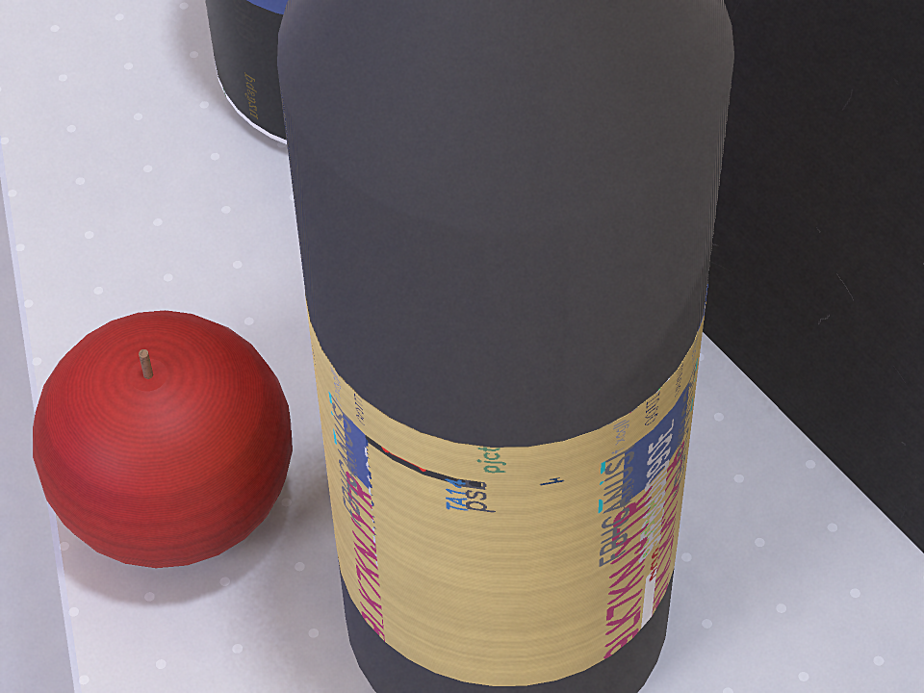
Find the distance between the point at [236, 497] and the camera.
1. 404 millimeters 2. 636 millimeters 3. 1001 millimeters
2.
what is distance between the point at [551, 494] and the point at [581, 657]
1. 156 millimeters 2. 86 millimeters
2.
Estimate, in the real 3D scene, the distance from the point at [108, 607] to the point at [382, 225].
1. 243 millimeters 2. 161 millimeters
1.
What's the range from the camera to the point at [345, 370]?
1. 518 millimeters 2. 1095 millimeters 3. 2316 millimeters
1.
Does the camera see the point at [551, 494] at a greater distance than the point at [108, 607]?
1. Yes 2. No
2.
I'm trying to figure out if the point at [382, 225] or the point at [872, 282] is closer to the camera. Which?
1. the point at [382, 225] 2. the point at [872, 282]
1.
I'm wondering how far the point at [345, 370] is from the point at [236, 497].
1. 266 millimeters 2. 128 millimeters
2.
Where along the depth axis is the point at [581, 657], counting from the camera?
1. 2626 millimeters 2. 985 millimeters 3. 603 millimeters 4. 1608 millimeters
3.
